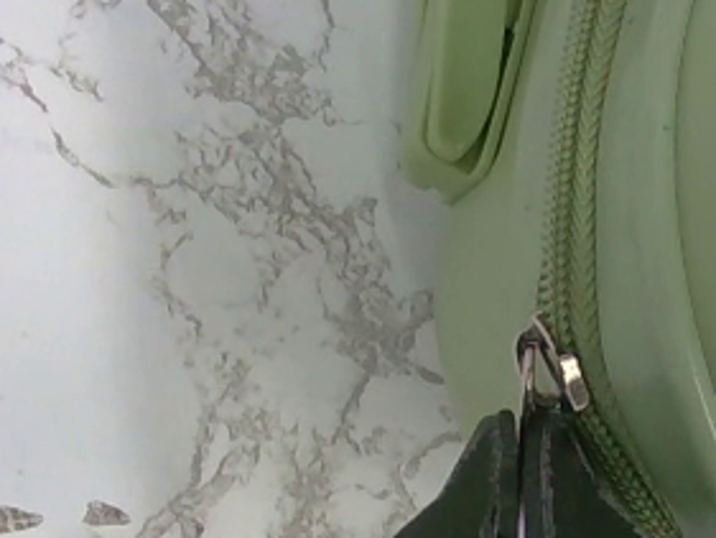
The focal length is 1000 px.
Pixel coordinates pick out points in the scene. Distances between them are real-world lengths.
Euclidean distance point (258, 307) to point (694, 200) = 14.7 centimeters
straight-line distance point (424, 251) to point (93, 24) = 9.5 centimeters
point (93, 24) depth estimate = 25.2 centimeters
